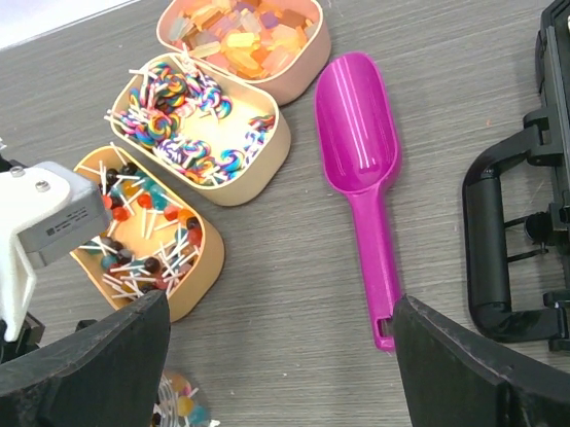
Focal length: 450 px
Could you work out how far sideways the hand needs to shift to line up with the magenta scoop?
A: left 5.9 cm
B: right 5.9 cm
B
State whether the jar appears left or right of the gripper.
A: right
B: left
B
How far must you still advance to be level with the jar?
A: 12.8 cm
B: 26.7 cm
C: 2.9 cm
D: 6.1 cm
C
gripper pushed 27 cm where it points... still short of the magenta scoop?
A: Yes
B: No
B
